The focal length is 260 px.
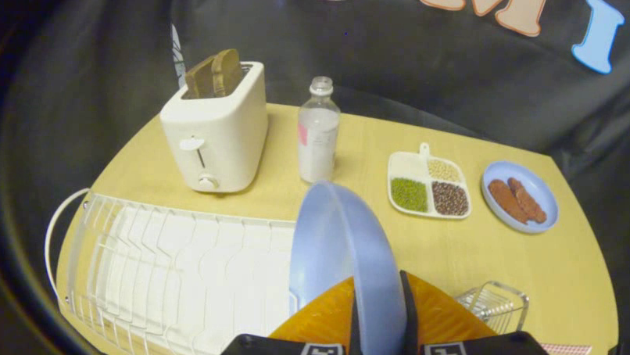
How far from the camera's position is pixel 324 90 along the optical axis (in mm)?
332

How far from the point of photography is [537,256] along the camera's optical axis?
320 mm

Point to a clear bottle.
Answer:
(319, 132)

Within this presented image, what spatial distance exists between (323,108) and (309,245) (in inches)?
8.39

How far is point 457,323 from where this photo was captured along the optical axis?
7.3cm

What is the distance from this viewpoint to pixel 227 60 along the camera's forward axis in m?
0.373

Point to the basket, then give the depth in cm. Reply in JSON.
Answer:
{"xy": [497, 305], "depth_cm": 26.6}

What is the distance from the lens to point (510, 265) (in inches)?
12.38

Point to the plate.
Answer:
(349, 254)

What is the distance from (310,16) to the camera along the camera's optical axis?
0.584 metres

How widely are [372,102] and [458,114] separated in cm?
27.3

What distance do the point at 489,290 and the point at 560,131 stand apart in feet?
2.246

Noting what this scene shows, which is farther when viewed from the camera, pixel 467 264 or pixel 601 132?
pixel 601 132

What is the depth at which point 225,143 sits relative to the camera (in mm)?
343

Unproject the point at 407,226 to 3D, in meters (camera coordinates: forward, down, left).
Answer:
(0.381, 0.090, -0.144)

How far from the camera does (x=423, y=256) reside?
1.119ft

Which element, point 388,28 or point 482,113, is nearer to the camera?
point 388,28

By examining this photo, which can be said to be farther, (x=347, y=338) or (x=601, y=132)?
(x=601, y=132)

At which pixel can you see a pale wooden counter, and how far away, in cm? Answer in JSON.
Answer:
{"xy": [473, 262], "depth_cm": 32.8}

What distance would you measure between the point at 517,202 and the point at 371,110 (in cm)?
53.8

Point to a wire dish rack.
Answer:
(176, 277)

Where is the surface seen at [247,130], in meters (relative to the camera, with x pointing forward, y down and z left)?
(0.387, -0.081, 0.109)

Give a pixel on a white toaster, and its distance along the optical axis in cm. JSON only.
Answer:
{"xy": [217, 134], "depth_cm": 32.9}
